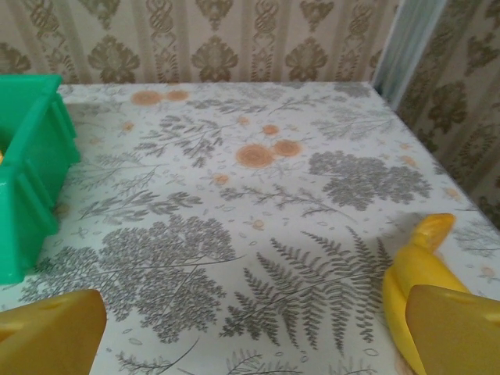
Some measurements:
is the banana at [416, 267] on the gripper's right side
Yes.
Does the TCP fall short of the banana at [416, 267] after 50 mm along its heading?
Yes.
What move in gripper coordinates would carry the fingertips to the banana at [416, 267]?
103 mm right, 55 mm down and 82 mm forward.
